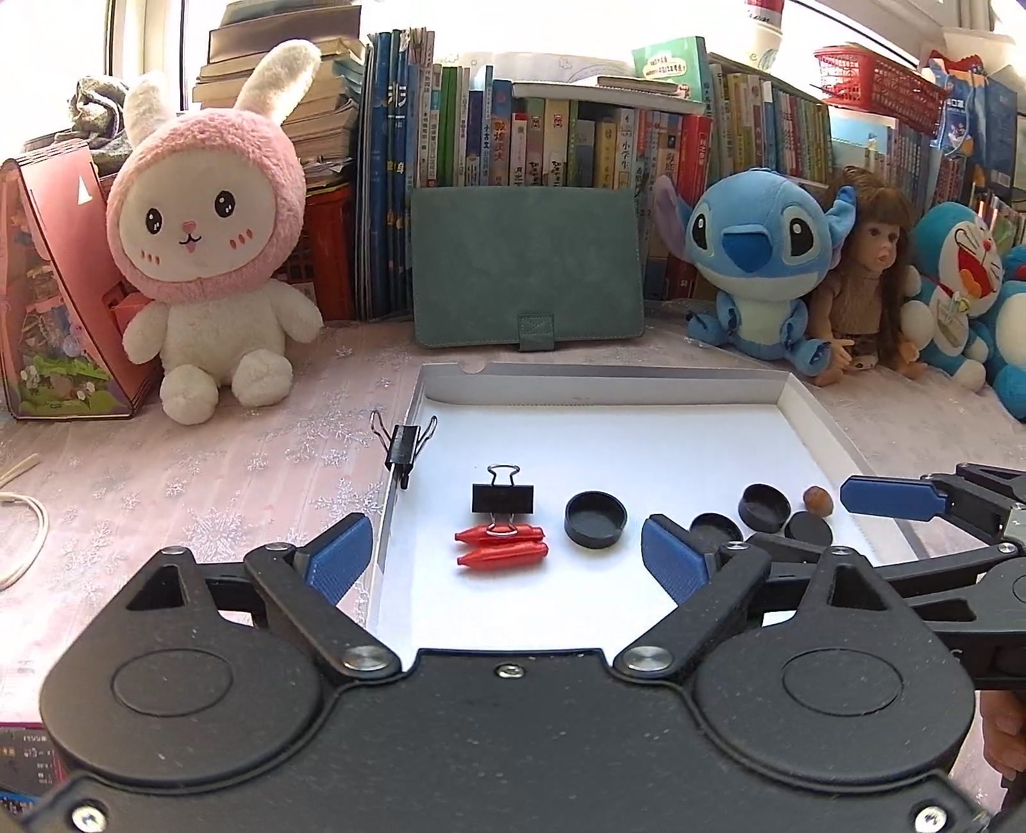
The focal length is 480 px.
Is the black cap at 595,519's width under 50 mm? Answer yes or no. Answer: yes
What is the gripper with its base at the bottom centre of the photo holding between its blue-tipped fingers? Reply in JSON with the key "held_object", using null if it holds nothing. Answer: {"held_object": null}
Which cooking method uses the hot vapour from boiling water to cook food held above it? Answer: Steaming
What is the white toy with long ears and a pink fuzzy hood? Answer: A plush rabbit
Where along the depth axis is the pink rabbit at 206,238, counting from the camera? Reply in plain English. Answer: Its depth is about 271 mm.
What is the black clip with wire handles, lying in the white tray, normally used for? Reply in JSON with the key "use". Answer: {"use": "holding sheets of paper together"}
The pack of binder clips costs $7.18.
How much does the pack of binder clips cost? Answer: $7.18
